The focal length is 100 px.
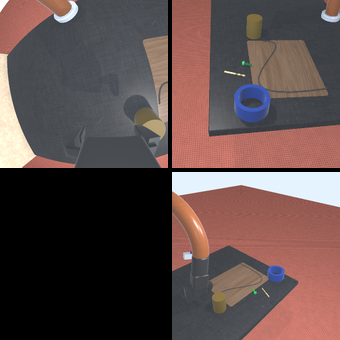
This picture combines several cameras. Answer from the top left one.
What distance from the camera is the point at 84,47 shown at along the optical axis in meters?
0.264

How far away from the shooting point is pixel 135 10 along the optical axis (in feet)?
0.644

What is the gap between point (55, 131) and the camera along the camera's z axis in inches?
12.99

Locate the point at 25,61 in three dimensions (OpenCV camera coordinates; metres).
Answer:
(-0.263, -0.100, 0.373)

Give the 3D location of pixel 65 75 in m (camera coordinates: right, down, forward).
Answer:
(-0.055, -0.027, 0.292)

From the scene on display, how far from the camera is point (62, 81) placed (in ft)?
0.977

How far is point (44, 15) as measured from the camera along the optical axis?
3.916 feet

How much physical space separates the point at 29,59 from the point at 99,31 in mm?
298

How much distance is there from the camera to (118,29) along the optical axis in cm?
22.3

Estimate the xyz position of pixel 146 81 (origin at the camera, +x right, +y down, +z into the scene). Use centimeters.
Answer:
(15.4, -0.6, 20.6)

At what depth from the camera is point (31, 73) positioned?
0.357m

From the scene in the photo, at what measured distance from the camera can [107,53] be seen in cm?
24.0

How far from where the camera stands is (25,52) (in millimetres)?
372

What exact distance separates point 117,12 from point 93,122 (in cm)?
33.3

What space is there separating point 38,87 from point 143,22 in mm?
407
